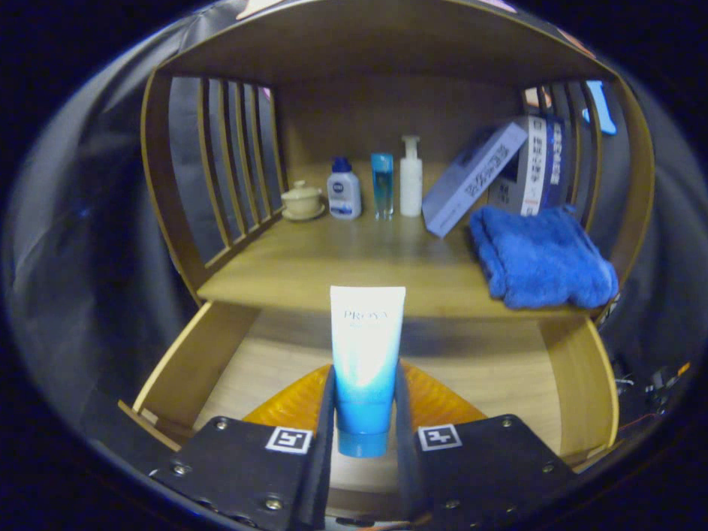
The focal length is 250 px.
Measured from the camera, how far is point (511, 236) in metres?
0.238

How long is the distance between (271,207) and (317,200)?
0.101m

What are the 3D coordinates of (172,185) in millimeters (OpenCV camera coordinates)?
(-223, -114, 224)

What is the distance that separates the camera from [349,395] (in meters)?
0.117

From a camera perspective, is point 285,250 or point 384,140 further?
point 384,140

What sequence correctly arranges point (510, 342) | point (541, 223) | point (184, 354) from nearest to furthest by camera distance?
point (184, 354)
point (541, 223)
point (510, 342)

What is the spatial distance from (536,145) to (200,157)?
0.712 meters

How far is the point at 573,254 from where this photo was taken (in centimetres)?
19.5

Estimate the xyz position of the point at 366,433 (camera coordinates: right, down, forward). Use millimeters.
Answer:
(5, 110, 109)

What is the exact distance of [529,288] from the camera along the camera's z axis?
20.1 centimetres

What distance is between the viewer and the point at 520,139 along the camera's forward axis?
0.827ft

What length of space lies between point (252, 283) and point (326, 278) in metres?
0.098

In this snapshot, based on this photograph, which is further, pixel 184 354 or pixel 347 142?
pixel 347 142

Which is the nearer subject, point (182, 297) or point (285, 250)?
point (285, 250)

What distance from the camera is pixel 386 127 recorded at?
1.407 feet

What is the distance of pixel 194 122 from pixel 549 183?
783mm

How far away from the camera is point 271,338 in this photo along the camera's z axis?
1.170 ft

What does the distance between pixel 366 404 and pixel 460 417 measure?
0.058 meters

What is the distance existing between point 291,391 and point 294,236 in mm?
351

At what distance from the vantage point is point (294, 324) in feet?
1.260

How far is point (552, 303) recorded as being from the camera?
0.192 m

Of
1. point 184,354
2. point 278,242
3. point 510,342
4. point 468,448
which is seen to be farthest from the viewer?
point 278,242

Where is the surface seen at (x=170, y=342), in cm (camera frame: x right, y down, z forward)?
(-58.0, 26.4, 57.2)
